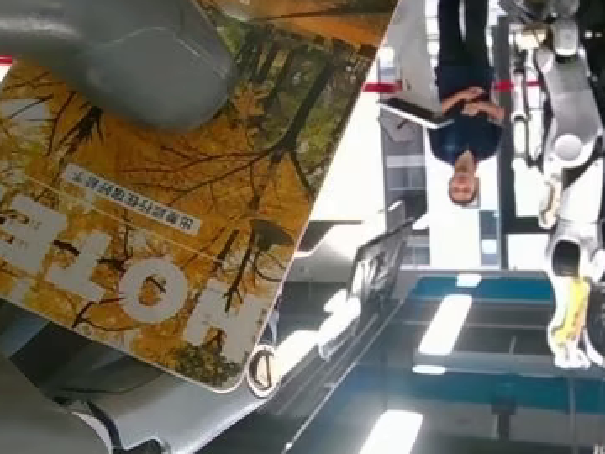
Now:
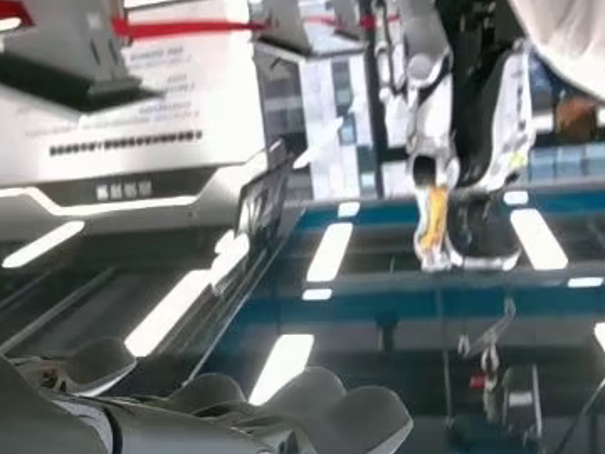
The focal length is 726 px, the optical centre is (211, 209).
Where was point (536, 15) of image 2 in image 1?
out of view
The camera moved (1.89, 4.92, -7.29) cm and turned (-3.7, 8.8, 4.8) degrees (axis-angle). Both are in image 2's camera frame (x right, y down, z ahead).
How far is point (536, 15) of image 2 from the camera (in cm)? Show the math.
In image 1: out of view, so can't triangulate
Depth by eye ≈ 91.3 cm
